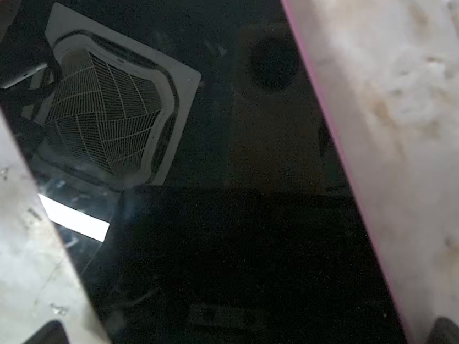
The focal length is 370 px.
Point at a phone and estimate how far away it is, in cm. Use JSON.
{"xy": [141, 56], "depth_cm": 8.4}
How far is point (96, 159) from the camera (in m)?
0.088
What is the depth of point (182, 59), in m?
0.083
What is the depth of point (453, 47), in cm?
8.8
